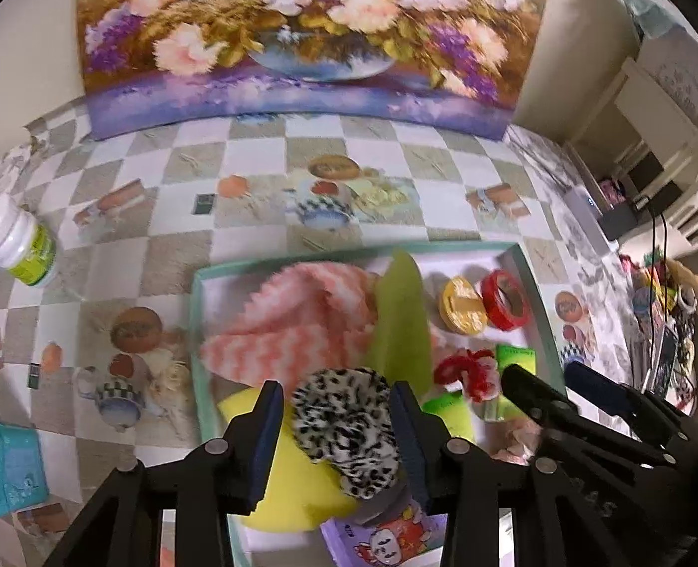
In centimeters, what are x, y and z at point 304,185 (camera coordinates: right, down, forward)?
(-4.2, -9.6, 28.7)

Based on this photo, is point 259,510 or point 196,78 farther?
point 196,78

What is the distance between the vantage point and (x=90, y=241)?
8.82 inches

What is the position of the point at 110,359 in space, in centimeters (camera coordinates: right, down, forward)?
(-19.3, 5.8, 18.8)

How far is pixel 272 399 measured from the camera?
99 mm

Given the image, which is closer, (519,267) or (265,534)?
(265,534)

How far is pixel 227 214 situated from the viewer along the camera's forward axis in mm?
259

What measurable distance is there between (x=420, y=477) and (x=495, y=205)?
1.107ft

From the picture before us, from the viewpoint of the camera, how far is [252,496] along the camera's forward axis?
0.060m

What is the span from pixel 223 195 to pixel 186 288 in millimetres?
99

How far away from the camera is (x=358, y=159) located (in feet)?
1.030

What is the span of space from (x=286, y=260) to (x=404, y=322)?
3.86 inches

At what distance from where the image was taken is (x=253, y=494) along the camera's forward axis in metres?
0.061

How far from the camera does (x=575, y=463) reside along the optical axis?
67mm

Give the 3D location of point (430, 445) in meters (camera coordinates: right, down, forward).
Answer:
(0.024, 0.046, 0.077)

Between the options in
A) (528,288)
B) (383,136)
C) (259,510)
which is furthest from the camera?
(383,136)

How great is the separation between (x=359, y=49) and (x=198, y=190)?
0.243 m

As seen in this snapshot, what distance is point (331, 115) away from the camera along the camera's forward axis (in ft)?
1.128

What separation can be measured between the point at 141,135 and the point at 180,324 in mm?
271

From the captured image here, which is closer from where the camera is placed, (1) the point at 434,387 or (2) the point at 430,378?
(2) the point at 430,378

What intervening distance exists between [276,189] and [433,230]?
0.157 m

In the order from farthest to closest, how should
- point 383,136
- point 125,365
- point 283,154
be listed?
point 383,136 > point 283,154 > point 125,365

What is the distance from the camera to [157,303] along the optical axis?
21.6 cm
